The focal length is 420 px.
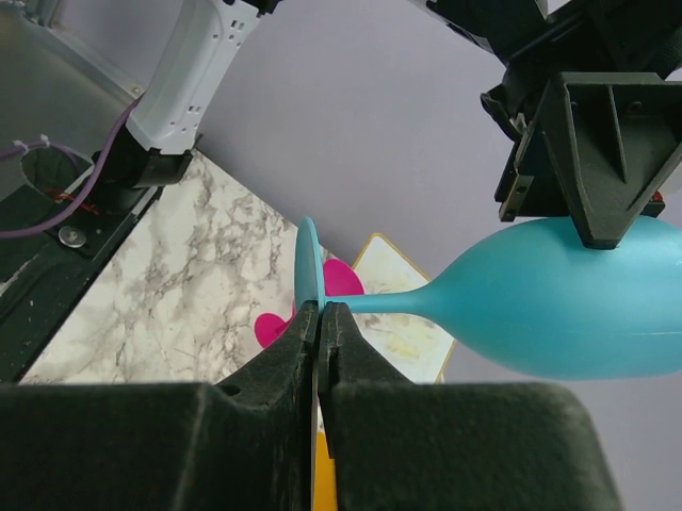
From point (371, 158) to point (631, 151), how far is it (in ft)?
2.174

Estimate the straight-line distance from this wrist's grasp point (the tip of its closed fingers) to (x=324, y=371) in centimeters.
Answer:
6.3

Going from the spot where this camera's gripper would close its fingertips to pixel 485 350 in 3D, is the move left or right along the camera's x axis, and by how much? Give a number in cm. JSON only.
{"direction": "right", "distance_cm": 7.0}

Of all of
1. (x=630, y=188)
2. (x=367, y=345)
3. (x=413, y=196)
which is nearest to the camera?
(x=367, y=345)

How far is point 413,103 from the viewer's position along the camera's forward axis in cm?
75.8

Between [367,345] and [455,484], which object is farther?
[367,345]

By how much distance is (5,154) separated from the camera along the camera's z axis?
0.508m

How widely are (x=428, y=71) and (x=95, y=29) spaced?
57.7 centimetres

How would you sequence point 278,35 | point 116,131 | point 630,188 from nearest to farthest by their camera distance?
point 630,188 → point 116,131 → point 278,35

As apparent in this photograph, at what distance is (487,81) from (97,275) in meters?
0.680

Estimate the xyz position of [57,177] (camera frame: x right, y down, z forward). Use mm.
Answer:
(-380, -107, 552)

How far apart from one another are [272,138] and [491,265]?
27.88 inches

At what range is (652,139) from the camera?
192 mm

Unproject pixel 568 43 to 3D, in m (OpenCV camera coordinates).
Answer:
(0.158, -0.151, 0.291)

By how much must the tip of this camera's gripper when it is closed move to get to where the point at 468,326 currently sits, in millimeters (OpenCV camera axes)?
(61, 11, 31)

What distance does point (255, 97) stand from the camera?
76.7 centimetres

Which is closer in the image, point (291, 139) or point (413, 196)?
point (291, 139)

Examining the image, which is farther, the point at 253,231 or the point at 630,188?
the point at 253,231

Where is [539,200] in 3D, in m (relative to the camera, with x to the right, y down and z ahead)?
(0.128, -0.037, 0.271)

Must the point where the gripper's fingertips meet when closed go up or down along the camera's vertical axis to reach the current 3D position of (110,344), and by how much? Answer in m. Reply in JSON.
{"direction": "down", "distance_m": 0.083}

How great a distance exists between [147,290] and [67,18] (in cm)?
51.2

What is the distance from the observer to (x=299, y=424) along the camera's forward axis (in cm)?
6.1

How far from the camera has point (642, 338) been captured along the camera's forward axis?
6.81 inches

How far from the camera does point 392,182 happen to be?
2.827ft

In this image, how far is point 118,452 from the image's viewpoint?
0.101ft

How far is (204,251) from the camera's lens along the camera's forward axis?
0.663 m

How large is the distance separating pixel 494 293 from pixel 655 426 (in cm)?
66.3
